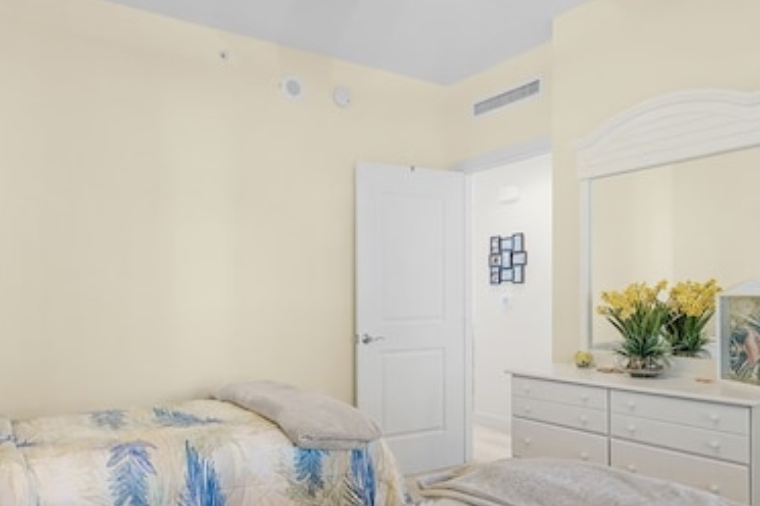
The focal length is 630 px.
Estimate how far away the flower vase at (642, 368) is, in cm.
288.9
